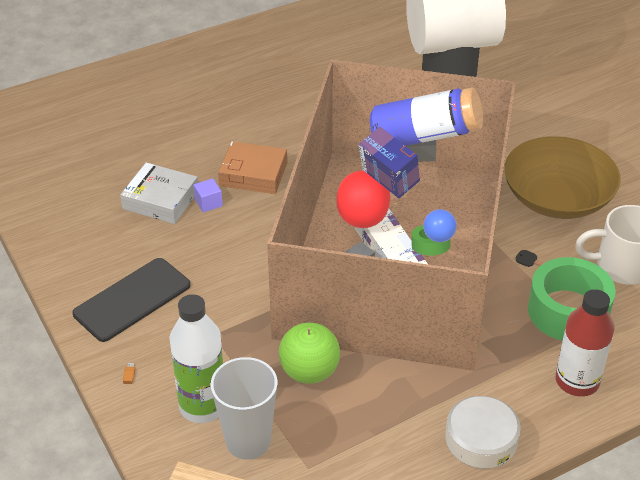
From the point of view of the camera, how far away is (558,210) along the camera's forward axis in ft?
5.255

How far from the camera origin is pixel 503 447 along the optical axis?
52.53 inches

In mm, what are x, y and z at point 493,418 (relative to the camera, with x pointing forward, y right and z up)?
(1363, 202, -208)

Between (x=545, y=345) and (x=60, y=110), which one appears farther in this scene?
(x=60, y=110)

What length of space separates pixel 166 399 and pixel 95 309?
176 mm

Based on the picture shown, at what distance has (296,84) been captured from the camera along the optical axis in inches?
74.38

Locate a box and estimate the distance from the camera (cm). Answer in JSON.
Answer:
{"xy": [253, 167], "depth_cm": 169.8}

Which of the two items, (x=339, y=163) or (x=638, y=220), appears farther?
(x=339, y=163)

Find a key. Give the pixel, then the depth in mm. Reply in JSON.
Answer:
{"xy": [527, 258], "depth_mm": 1598}

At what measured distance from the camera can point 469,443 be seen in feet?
4.387

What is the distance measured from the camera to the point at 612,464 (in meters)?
2.296

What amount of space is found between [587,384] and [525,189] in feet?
1.230

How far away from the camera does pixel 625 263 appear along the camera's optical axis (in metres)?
1.542

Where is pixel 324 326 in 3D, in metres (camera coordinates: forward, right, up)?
(1.436, 0.006, -0.106)

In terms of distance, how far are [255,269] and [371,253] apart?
0.534 feet

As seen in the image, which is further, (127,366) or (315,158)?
(315,158)

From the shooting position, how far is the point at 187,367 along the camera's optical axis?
1331 millimetres

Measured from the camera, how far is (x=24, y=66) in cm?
325.5

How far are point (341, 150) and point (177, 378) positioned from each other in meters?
0.528
